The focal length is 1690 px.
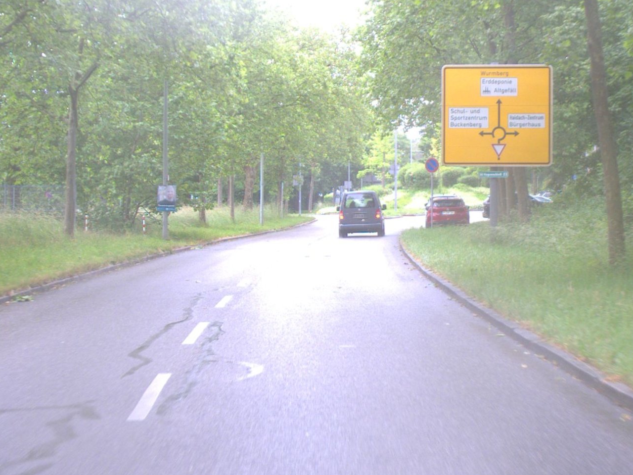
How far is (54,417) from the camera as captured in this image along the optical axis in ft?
40.1

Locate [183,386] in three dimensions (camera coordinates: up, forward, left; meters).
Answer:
(-1.21, 13.98, 1.10)

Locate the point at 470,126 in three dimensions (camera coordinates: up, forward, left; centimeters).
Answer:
(277, 4244, -386)

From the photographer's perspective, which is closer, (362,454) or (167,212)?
(362,454)

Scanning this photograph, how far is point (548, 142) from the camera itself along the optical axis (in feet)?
139

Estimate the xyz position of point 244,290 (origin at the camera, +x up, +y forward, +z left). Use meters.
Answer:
(-0.88, 28.37, 1.22)

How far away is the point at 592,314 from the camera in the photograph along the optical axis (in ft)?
63.4

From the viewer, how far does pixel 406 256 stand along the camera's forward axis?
1678 inches

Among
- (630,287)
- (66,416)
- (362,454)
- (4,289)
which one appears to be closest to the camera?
(362,454)

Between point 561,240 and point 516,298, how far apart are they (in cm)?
1536

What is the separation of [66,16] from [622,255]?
17.0 m

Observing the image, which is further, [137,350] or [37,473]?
[137,350]

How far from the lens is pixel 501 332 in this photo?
1988 centimetres

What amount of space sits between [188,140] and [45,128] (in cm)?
711

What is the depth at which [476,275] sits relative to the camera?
93.7 feet

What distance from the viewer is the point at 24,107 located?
5593 cm

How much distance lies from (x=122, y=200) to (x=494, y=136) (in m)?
33.1

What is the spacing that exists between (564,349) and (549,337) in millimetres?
1195

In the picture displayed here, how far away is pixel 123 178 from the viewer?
234 feet

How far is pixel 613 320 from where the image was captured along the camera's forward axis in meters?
17.7

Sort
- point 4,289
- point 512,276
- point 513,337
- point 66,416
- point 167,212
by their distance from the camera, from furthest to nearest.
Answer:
point 167,212, point 512,276, point 4,289, point 513,337, point 66,416

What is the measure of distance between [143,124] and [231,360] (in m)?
38.6

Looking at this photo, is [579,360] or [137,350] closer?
[579,360]
